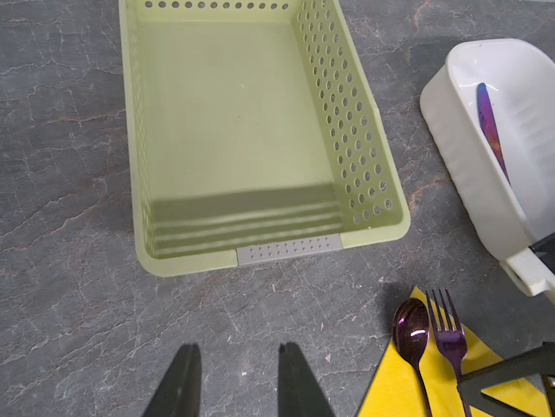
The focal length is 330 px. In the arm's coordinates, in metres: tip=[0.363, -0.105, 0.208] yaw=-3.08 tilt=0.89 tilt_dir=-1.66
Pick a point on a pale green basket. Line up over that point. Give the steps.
Pale green basket: pixel (262, 168)
Where the gripper would land: (192, 343)
Gap right in the image: about 0.066 m
Gap up in the image: about 0.153 m
Image right, in the arm's axes = (cos(yaw), sin(yaw)) = (cos(-3.08), sin(-3.08)) = (-0.998, -0.062)
Image up, in the arm's axes = (-sin(yaw), cos(yaw)) = (0.062, -0.998)
Move = gap right * image right + gap up * image up = 0.066 * (-0.998, -0.062) + 0.153 * (0.062, -0.998) = (-0.056, -0.157) m
New position = tip + move = (0.363, -0.105) + (-0.056, -0.157) = (0.307, -0.262) m
Distance to move = sqrt((-0.056)^2 + (-0.157)^2) = 0.167 m
Already lined up (within 0.02 m)? 0.167 >= 0.02, so no
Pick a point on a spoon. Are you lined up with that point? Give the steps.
Spoon: pixel (411, 317)
Where the gripper would land: (192, 343)
Gap right in the image: about 0.197 m
Gap up in the image: about 0.017 m
Image right, in the arm's axes = (cos(yaw), sin(yaw)) = (cos(-3.08), sin(-3.08)) = (-0.998, -0.062)
Image up, in the arm's axes = (-sin(yaw), cos(yaw)) = (0.062, -0.998)
Move = gap right * image right + gap up * image up = 0.197 * (-0.998, -0.062) + 0.017 * (0.062, -0.998) = (-0.196, -0.029) m
New position = tip + move = (0.363, -0.105) + (-0.196, -0.029) = (0.167, -0.134) m
Distance to move = sqrt((-0.196)^2 + (-0.029)^2) = 0.198 m
Lined up (within 0.02 m)? 0.198 >= 0.02, so no
